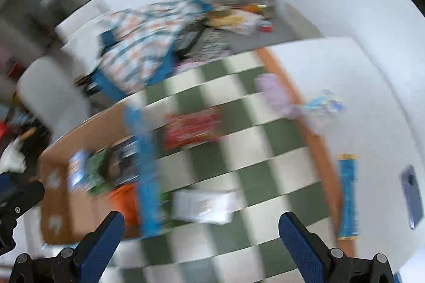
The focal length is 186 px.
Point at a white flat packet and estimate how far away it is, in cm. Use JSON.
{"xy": [203, 206], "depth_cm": 35.1}
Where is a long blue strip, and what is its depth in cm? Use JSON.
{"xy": [145, 172], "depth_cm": 29.1}
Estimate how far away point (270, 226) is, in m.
0.315
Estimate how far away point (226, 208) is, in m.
0.341
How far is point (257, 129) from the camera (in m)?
0.367
